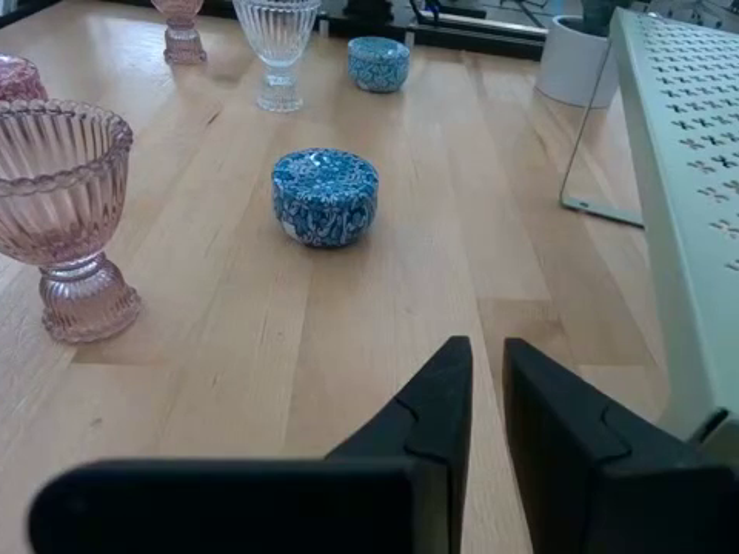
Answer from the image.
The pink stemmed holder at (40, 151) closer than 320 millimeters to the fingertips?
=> Yes.
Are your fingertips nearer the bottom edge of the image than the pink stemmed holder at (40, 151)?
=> Yes.
